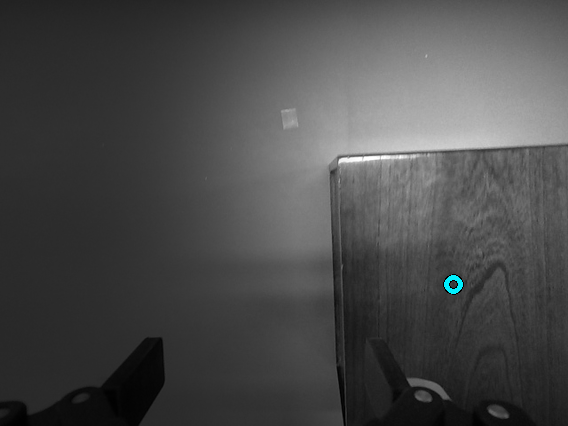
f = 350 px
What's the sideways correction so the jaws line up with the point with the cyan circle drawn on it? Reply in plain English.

Measured sideways from the fingers, the position of the point with the cyan circle drawn on it is 18.0 centimetres right.

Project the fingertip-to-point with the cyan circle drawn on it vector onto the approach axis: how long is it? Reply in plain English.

In the gripper's forward direction, the gap from the tips to the point with the cyan circle drawn on it measures 18.5 centimetres.

